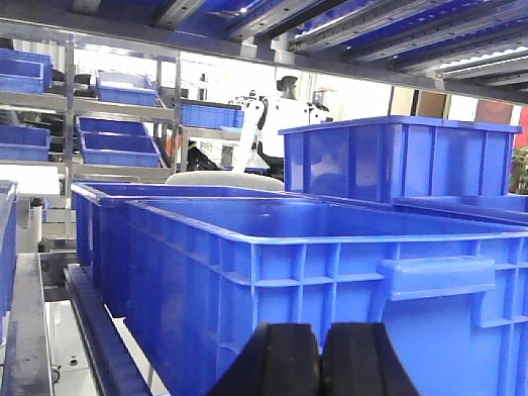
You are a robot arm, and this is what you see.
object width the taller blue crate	14.6 cm
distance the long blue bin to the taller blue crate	60.0 cm
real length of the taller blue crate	54.1 cm
